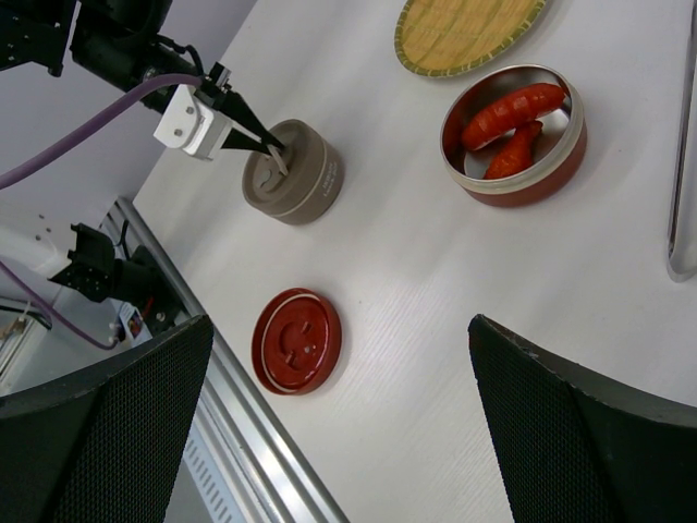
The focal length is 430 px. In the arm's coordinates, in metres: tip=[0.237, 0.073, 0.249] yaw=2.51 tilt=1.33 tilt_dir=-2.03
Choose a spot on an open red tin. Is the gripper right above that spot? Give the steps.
Open red tin: at (545, 180)
Spot straight below the gripper: (512, 390)
Error right in the picture ≈ 0.057 m
Error up in the picture ≈ 0.153 m
Picture right, in the arm's axes = (cos(yaw), sin(yaw)) = (cos(2.51), sin(2.51)) = (-0.807, 0.590)
Picture up, in the arm's axes = (-sin(yaw), cos(yaw)) = (-0.590, -0.807)
Move = error right * picture right + error up * picture up = 0.057 * (-0.807, 0.590) + 0.153 * (-0.590, -0.807) = (-0.136, -0.090) m
Goal = tip + move = (0.237, 0.073) + (-0.136, -0.090) = (0.101, -0.017) m
Length of the move = sqrt((-0.136)^2 + (-0.090)^2) = 0.163 m
Lined up (within 0.02 m)? 0.163 >= 0.02, so no
